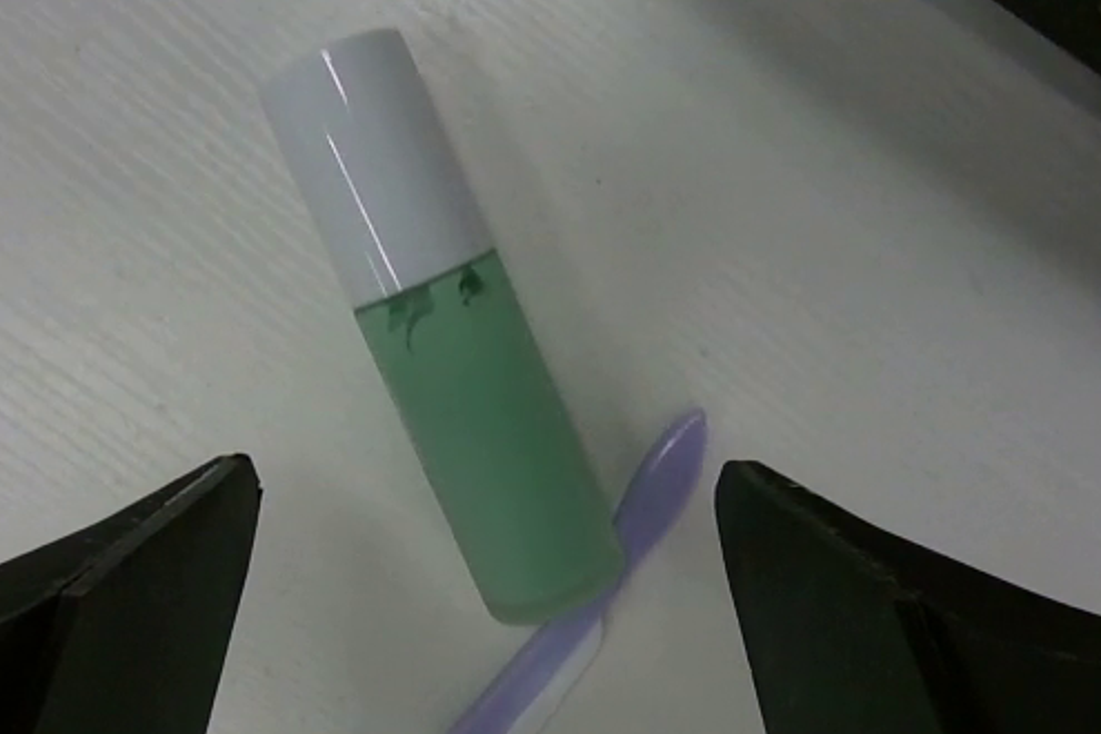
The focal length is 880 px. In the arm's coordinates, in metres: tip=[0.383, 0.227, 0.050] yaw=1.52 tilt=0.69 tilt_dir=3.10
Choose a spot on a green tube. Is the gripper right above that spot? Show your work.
Green tube: at (452, 345)
Where the gripper would land: (483, 451)
Offset right in the image ≈ -0.006 m
Offset up in the image ≈ 0.021 m
Image right, in the arm's axes = (cos(yaw), sin(yaw)) = (cos(1.52), sin(1.52)) = (0.051, 0.999)
Image up, in the arm's axes = (-sin(yaw), cos(yaw)) = (-0.999, 0.051)
Move = offset right × image right + offset up × image up = -0.006 × (0.051, 0.999) + 0.021 × (-0.999, 0.051) = (-0.021, -0.005) m
Goal = tip + move = (0.383, 0.227) + (-0.021, -0.005) = (0.362, 0.222) m
Distance to move = √((-0.021)² + (-0.005)²) = 0.022 m
Lined up (within 0.02 m)? 0.022 ≥ 0.02, so no
